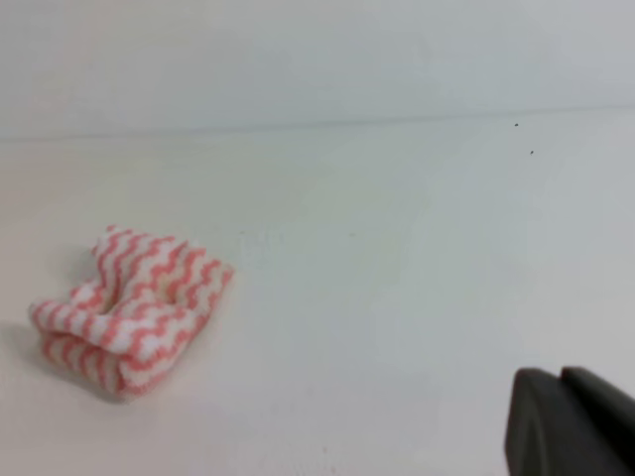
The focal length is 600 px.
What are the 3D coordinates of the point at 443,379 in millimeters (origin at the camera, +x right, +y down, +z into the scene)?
(76, 69, 337)

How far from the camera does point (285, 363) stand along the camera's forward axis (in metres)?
0.342

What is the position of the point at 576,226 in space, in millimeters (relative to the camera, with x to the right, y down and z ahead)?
(198, -21, 446)

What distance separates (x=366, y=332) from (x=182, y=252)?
13.2 cm

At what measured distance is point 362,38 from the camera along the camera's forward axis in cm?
55.6

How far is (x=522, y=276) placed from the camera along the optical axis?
40.3cm

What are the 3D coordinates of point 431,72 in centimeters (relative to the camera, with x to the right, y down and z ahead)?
(11.9, -17.5, 58.1)

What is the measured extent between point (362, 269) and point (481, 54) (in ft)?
0.949

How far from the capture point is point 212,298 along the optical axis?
0.374m

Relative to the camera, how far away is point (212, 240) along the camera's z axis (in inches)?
16.95

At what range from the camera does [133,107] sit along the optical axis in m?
0.576

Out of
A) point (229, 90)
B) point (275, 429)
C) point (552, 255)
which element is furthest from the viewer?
point (229, 90)

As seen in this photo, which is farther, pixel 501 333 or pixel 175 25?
pixel 175 25

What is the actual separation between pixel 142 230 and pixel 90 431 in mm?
175

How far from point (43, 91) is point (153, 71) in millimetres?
103

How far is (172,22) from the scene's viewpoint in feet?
1.741

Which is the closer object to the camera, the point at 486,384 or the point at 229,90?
the point at 486,384

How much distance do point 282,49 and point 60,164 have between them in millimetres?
224

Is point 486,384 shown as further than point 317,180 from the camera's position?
No

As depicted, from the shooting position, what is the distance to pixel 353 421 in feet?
1.036

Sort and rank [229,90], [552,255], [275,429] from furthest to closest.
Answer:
[229,90]
[552,255]
[275,429]

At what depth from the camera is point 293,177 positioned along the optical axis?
0.504m

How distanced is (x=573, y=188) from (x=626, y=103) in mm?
193
